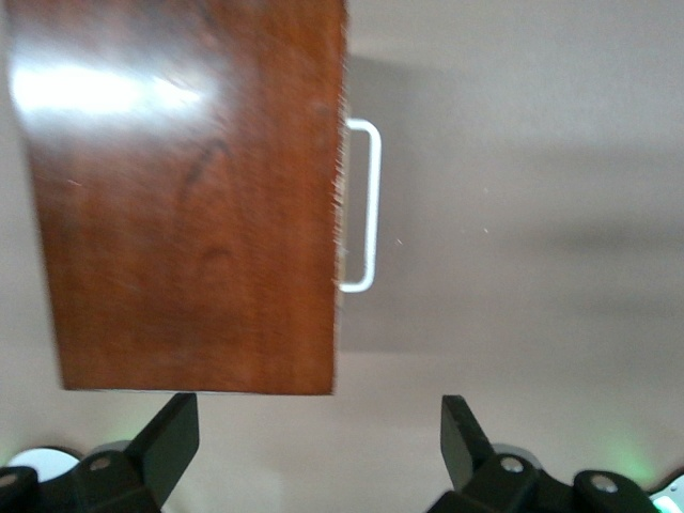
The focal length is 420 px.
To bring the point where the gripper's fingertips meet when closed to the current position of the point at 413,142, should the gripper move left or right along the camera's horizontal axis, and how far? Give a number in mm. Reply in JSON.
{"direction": "right", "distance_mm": 99}

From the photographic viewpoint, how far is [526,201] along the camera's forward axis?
0.561 meters

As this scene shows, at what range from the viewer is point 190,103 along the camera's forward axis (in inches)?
12.70

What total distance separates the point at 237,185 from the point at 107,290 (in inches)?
5.86

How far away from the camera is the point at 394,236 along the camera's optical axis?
0.571 meters

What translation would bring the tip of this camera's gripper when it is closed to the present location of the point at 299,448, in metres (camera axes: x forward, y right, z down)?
(0.487, -0.062, 0.233)

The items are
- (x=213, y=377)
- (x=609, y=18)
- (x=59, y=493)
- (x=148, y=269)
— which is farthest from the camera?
(x=609, y=18)

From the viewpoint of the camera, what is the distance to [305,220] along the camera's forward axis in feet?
1.140

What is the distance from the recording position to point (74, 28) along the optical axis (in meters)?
0.308

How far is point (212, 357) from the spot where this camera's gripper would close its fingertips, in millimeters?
240

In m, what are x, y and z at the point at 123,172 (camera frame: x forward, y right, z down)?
(0.334, -0.180, -0.072)

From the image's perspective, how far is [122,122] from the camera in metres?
0.325

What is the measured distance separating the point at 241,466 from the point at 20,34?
24.12 inches

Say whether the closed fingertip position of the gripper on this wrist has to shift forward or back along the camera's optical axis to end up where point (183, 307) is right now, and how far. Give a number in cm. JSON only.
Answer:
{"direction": "forward", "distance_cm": 19.9}

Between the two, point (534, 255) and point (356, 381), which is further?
point (356, 381)

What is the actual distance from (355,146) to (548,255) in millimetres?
310

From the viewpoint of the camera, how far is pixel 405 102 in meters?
0.528

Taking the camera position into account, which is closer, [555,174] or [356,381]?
[555,174]

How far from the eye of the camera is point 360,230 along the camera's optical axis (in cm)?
56.8

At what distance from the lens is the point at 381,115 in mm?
531

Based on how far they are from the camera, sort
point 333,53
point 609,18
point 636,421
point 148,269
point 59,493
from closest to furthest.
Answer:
1. point 59,493
2. point 333,53
3. point 148,269
4. point 609,18
5. point 636,421

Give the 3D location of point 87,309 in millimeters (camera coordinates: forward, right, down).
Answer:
(363, -228, 43)

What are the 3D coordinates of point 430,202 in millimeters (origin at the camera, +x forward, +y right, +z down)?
(560, 114, -79)

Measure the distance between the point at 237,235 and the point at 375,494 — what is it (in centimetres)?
53.9

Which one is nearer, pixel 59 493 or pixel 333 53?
pixel 59 493

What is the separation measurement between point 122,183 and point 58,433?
519mm

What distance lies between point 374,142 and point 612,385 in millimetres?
518
